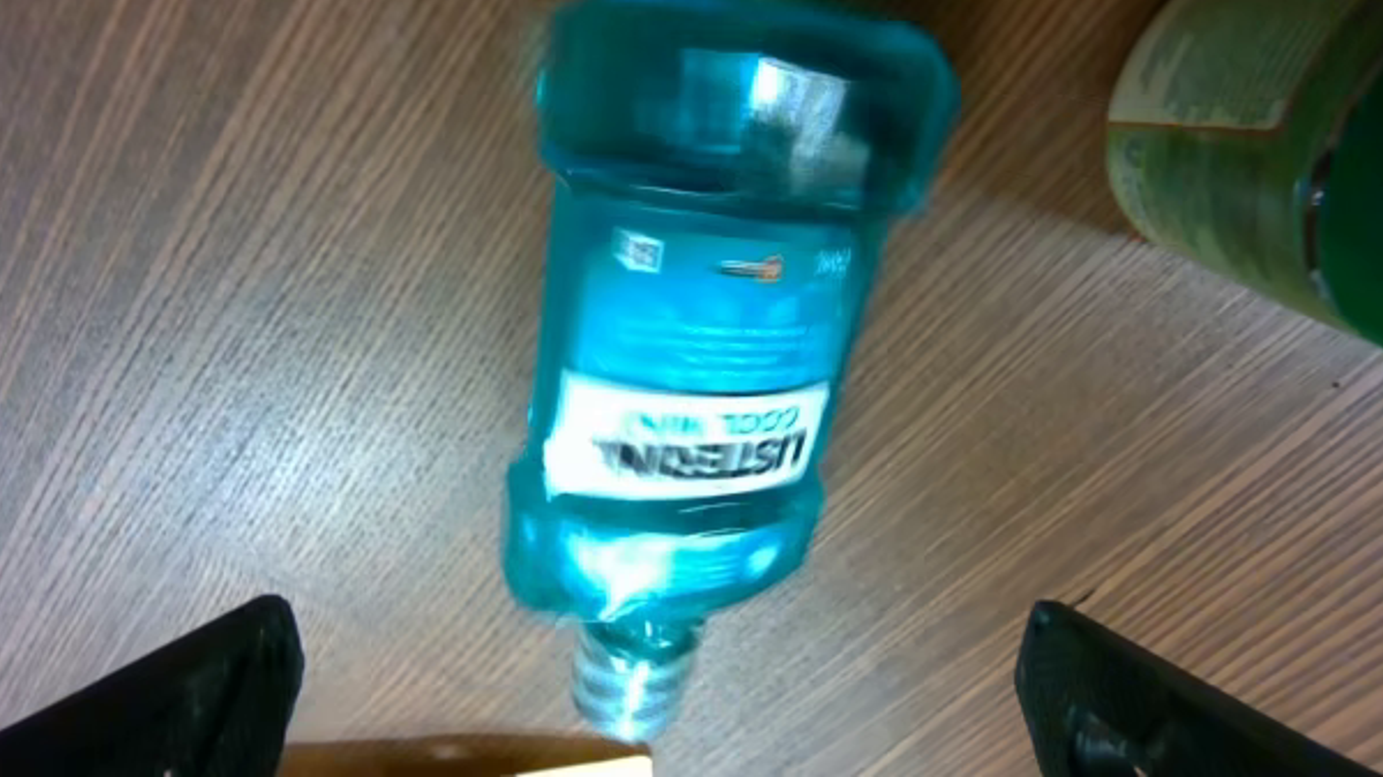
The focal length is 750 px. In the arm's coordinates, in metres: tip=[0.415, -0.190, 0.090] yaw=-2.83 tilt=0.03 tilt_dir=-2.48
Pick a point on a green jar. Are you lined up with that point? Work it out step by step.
Green jar: pixel (1257, 104)
Spot straight below the gripper: (652, 441)
Gap right in the image ≈ 0.096 m
Gap up in the image ≈ 0.059 m
Image right, in the arm's axes = (cos(yaw), sin(yaw)) = (cos(-2.83), sin(-2.83)) = (-0.952, -0.307)
Image up, in the arm's axes = (-sin(yaw), cos(yaw)) = (0.307, -0.952)
Move = gap right × image right + gap up × image up = 0.096 × (-0.952, -0.307) + 0.059 × (0.307, -0.952) = (-0.073, -0.086) m
New position = tip + move = (0.415, -0.190) + (-0.073, -0.086) = (0.342, -0.276) m
Length of the move = √((-0.073)² + (-0.086)²) = 0.113 m
Lined up (within 0.02 m)? 0.113 ≥ 0.02, so no
